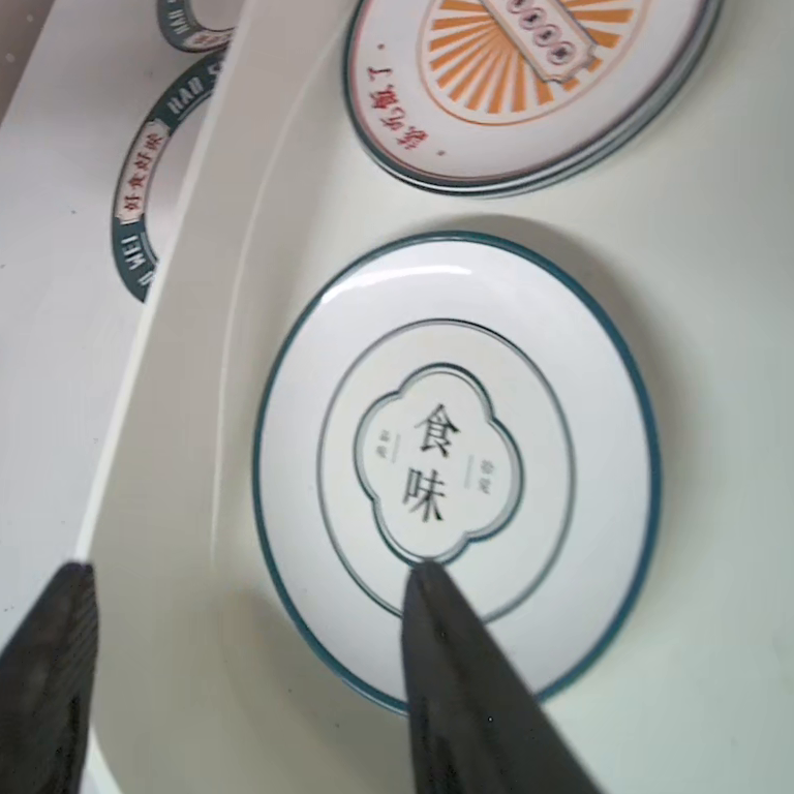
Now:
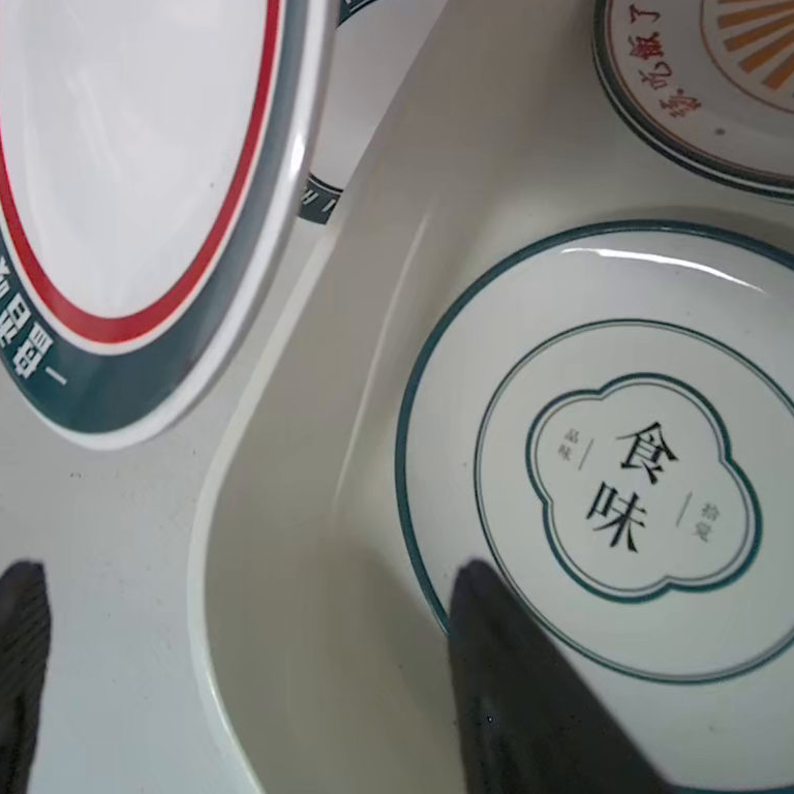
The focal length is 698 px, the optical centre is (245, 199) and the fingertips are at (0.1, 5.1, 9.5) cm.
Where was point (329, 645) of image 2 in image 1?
[219, 688]
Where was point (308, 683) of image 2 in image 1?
[196, 725]
